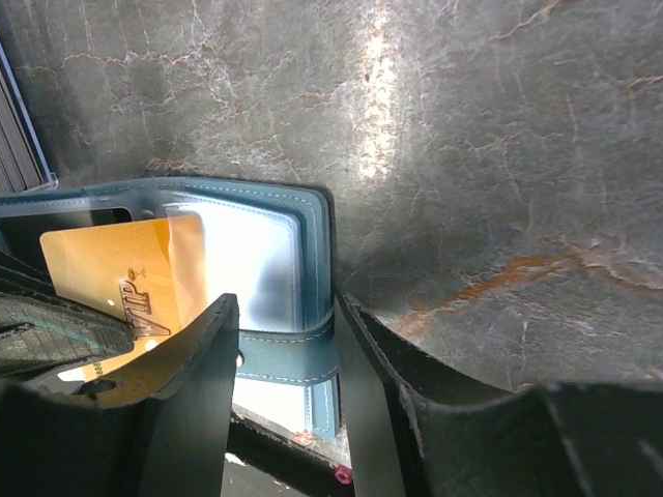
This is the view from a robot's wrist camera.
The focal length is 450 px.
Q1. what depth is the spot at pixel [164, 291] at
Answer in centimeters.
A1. Somewhere near 16.6 centimeters.

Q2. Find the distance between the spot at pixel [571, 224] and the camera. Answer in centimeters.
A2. 11.0 centimeters from the camera.

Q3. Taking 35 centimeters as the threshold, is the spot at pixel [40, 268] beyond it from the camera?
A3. No.

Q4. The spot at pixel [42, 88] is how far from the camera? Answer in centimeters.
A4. Looks like 18.4 centimeters.

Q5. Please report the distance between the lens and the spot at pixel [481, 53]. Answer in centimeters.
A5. About 10.4 centimeters from the camera.

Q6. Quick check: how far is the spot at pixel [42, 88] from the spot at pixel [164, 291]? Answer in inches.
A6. 4.3 inches

